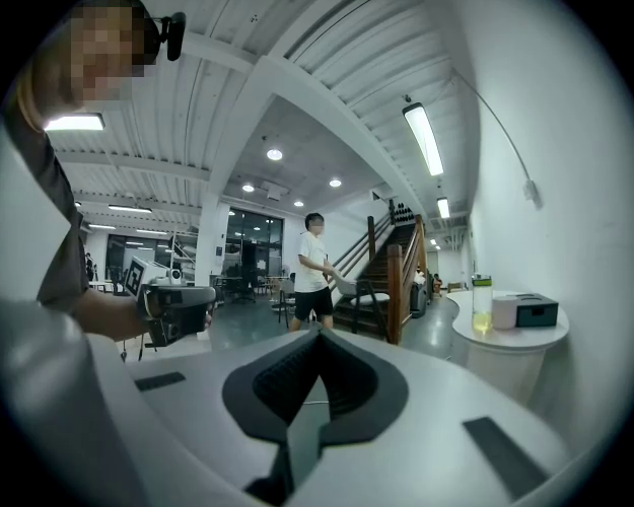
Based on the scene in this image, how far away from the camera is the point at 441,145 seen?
4.735 ft

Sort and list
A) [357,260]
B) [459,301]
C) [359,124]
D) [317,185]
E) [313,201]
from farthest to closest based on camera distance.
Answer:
[313,201]
[317,185]
[357,260]
[359,124]
[459,301]

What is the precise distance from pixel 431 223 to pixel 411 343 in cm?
380.6

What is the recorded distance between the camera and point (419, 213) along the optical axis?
3382mm

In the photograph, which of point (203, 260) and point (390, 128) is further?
point (203, 260)

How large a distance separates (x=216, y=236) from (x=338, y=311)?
6.451 metres

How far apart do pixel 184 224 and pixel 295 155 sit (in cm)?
488.1

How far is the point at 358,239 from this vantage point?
3962mm

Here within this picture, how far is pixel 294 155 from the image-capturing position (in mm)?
5081

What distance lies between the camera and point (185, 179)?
2251 millimetres

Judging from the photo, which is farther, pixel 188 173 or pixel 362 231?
pixel 362 231

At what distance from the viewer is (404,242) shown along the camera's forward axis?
4249mm

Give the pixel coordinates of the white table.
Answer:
(519, 340)

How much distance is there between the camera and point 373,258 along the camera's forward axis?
4187 mm

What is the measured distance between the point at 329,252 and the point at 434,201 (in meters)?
2.857

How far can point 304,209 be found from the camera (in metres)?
8.574

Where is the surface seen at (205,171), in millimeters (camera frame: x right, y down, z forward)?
(-1904, -1394, 2094)

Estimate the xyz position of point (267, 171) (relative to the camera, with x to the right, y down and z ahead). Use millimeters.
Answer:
(-2140, -3510, 5955)
